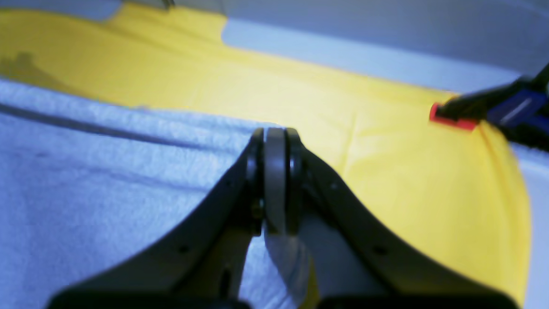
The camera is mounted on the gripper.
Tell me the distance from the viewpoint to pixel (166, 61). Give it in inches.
18.2 in

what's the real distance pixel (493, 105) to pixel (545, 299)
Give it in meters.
0.218 m

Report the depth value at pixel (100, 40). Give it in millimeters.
504 mm

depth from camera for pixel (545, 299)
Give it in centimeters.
26.5 cm

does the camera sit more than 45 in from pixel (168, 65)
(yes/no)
No

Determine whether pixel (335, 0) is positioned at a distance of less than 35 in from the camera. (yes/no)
Yes

